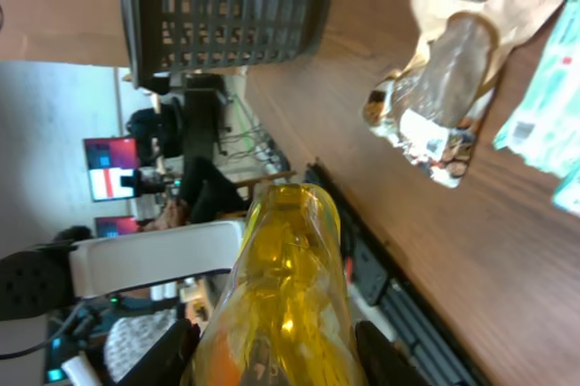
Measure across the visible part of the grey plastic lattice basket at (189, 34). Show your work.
Actual size ~ 26.5 cm
Edges: (127, 41), (311, 41)
Size in pixels = 311 - 127 = 184 px
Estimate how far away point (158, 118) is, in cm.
334.2
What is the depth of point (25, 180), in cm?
372.3
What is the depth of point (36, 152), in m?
3.659
